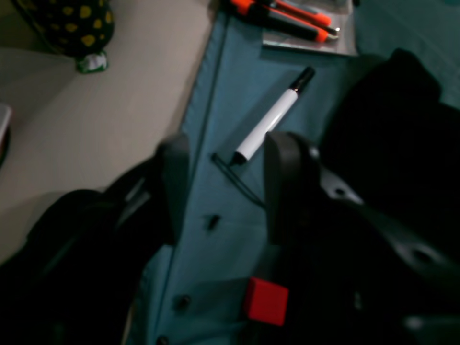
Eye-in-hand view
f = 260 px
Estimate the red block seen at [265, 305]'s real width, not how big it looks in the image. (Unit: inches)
1.4 inches or so.
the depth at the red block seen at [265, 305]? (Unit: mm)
220 millimetres.
